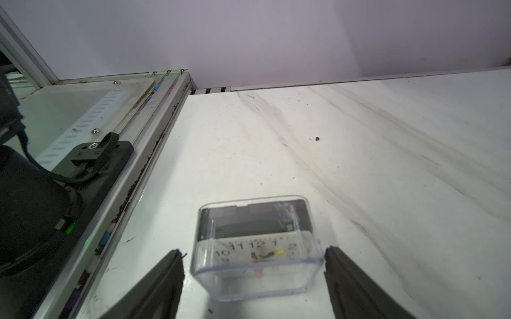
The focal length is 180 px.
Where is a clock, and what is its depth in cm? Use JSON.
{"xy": [258, 256], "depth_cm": 8.3}
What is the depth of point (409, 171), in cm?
16.7
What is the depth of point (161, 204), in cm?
16.4
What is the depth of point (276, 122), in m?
0.23
